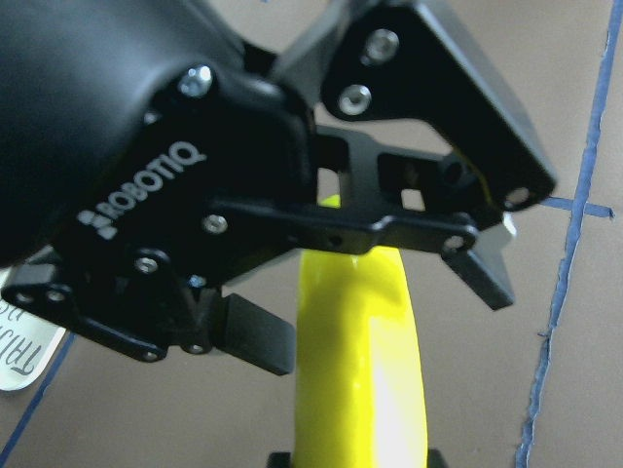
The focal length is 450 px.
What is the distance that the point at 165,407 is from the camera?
38.1cm

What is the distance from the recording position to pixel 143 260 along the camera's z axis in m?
0.11

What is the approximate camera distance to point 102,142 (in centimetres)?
7.1

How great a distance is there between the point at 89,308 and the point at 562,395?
0.31 m

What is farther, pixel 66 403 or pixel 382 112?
pixel 66 403

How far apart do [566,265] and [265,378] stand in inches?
9.95

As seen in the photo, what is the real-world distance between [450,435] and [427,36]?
308 millimetres

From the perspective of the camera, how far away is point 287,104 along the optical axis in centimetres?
8.5

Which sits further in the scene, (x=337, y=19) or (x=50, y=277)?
(x=50, y=277)

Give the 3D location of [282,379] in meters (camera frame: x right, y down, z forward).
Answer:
(-0.024, 0.119, 0.364)

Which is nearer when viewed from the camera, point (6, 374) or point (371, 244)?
point (371, 244)

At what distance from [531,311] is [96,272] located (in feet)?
1.04

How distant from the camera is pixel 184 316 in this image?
12.6 cm

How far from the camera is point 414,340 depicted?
13.5cm

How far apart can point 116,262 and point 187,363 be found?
309 millimetres

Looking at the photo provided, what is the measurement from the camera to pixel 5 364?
43.8 cm

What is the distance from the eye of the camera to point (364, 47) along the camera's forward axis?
7.8 cm

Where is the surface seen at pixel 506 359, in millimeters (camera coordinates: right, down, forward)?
(141, 92, 328)

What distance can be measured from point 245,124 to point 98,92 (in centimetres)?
2.6

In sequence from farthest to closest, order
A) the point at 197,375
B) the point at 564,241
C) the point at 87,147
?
the point at 197,375, the point at 564,241, the point at 87,147

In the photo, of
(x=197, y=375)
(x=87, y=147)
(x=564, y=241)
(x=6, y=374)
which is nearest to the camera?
(x=87, y=147)

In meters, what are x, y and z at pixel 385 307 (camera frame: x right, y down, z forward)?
(0.022, 0.023, 0.135)

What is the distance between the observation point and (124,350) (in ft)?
0.44
